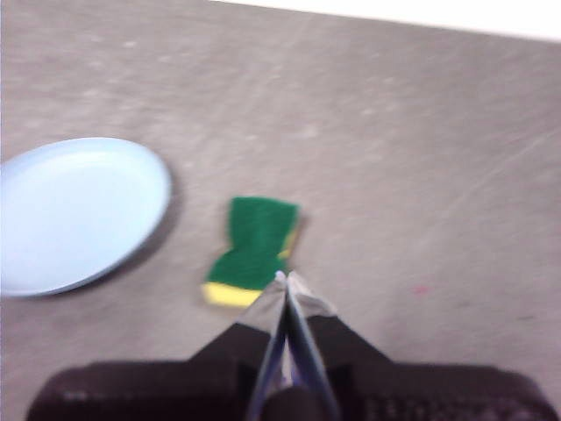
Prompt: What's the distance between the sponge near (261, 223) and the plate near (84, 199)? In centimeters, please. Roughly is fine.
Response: ~20 centimeters.

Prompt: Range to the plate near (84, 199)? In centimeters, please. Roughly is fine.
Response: ~42 centimeters.

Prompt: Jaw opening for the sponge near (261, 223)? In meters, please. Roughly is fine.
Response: ~0.05 meters.

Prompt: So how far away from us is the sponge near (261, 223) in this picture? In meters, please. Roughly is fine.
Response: ~0.36 meters.

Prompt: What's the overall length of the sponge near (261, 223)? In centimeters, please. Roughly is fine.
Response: ~10 centimeters.

